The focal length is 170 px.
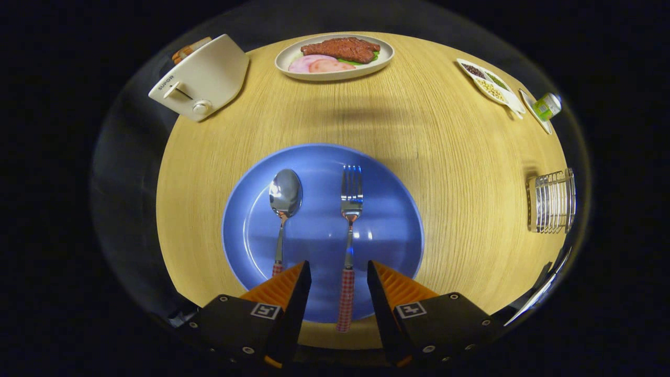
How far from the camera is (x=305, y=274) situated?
4.92 inches

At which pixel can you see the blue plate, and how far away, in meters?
[397, 209], 0.153 meters

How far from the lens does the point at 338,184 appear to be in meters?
0.170

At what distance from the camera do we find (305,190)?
17.6 cm

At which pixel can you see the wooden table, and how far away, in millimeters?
(460, 173), 163 millimeters

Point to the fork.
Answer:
[349, 231]

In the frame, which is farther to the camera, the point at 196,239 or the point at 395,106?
the point at 196,239

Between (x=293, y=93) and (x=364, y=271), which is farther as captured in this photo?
(x=293, y=93)

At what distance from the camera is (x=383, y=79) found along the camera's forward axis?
0.609ft

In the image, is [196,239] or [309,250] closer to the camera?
[309,250]

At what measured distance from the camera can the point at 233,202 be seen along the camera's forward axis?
159 millimetres

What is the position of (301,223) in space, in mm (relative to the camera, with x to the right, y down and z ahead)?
(-39, 33, 174)

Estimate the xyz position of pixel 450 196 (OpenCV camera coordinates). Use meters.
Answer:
(0.124, 0.002, 0.163)

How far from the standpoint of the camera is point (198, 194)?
0.677 ft

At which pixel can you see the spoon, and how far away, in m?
(283, 209), 0.168 m

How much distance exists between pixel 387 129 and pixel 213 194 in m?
0.254

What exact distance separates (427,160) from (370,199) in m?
0.085

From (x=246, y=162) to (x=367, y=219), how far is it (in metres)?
0.171

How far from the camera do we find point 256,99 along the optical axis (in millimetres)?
210

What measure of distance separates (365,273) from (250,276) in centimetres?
13.3

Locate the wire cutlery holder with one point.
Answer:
(552, 200)

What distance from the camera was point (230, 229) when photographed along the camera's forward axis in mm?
161
